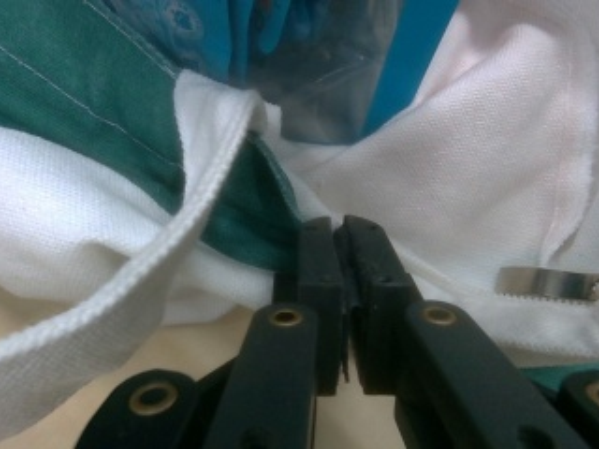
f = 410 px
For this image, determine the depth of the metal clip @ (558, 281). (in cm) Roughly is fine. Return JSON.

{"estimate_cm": 13}

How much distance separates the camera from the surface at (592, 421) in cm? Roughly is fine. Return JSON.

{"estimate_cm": 5}

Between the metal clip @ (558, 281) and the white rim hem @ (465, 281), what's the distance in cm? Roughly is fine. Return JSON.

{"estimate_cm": 3}

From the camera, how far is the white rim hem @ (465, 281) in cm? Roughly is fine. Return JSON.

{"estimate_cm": 14}

